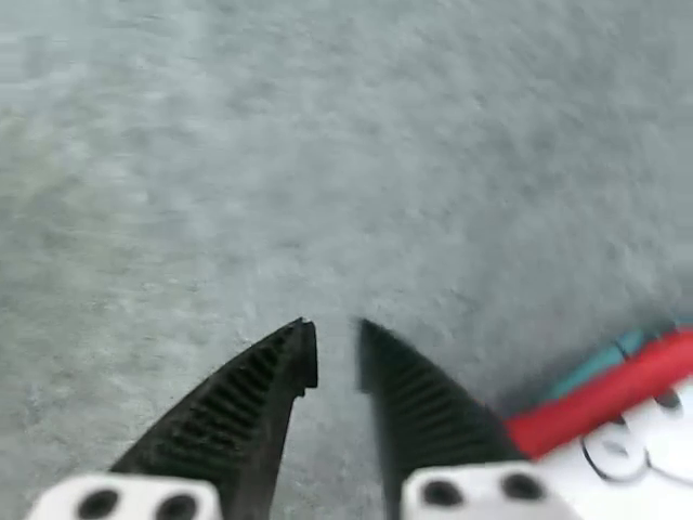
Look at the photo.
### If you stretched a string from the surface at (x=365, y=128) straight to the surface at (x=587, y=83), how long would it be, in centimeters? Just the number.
11.7

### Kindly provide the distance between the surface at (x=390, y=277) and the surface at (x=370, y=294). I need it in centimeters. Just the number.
1.4

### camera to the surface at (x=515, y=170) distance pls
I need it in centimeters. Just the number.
26.3

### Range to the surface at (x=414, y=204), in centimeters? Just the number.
26.5

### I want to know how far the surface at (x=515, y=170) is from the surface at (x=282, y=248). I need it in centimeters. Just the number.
13.2

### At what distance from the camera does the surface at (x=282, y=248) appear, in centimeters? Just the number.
26.7

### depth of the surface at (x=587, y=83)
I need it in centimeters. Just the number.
25.6

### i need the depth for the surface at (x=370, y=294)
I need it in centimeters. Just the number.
27.2

